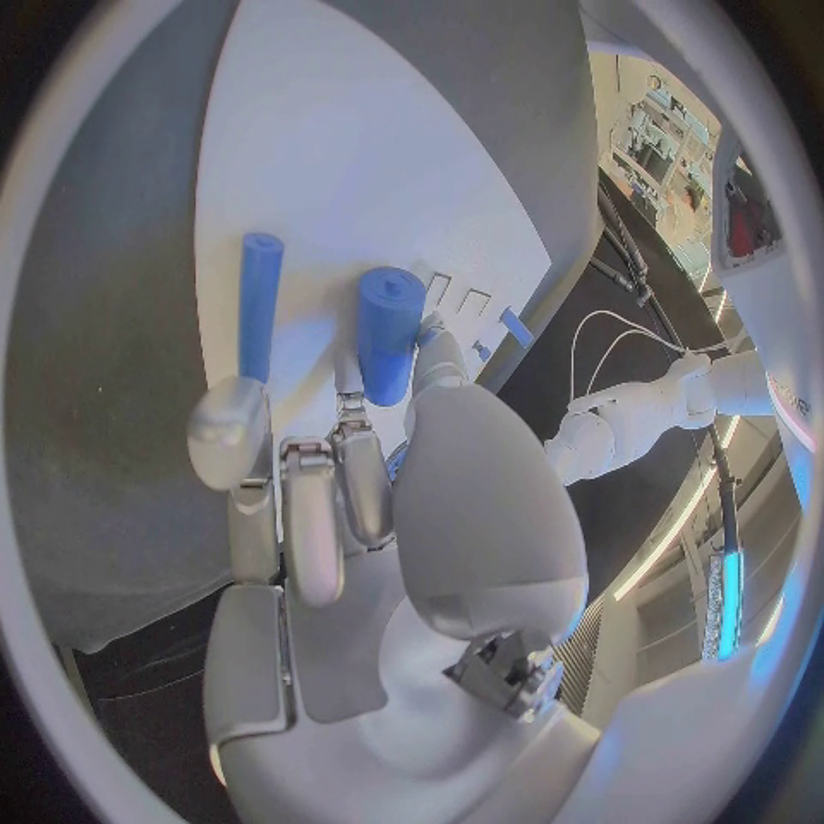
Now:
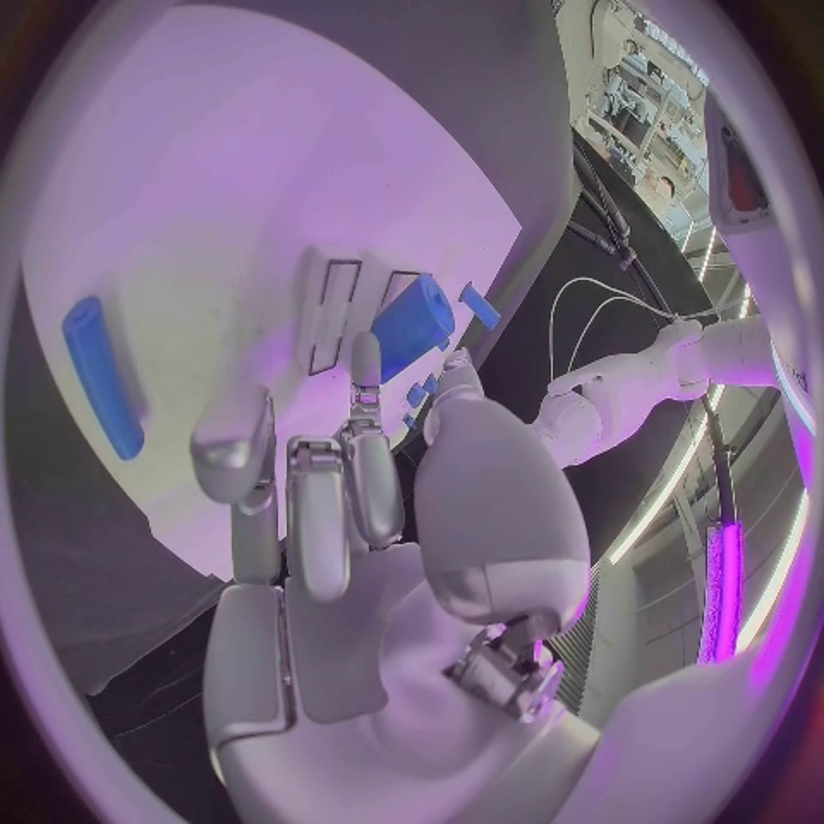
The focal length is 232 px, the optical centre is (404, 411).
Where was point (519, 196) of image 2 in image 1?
[552, 235]
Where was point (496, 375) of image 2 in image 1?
[518, 396]
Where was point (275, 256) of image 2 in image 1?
[396, 261]
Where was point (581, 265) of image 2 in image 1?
[601, 299]
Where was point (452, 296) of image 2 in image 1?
[494, 316]
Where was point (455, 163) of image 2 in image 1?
[512, 211]
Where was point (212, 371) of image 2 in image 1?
[329, 337]
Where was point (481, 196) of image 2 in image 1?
[525, 236]
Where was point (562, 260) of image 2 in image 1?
[584, 291]
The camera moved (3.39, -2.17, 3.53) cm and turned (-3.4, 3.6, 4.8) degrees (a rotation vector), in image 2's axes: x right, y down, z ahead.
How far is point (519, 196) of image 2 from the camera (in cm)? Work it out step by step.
Match in image 1: (552, 235)
Lens distortion: too large to triangulate
Depth ~ 18.8 cm
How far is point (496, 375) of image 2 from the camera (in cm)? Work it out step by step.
Match in image 1: (518, 396)
Lens distortion: too large to triangulate
Depth ~ 75.1 cm
